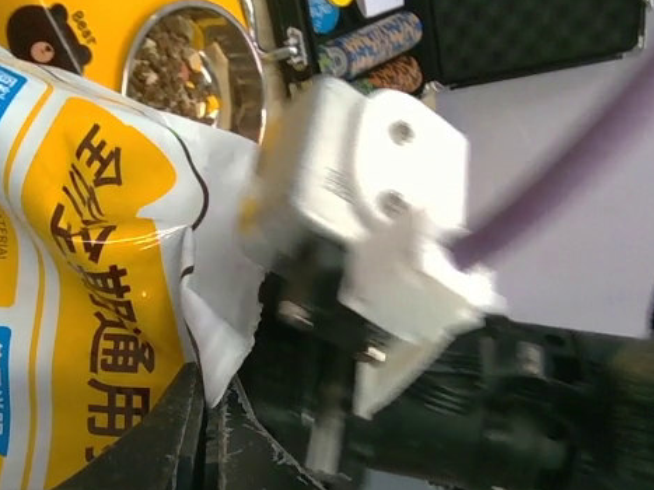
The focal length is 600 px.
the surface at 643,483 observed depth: 136 mm.
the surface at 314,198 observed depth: 117 mm.
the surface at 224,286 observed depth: 141 mm.
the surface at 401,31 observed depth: 645 mm.
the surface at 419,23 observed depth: 672 mm.
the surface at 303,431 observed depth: 157 mm.
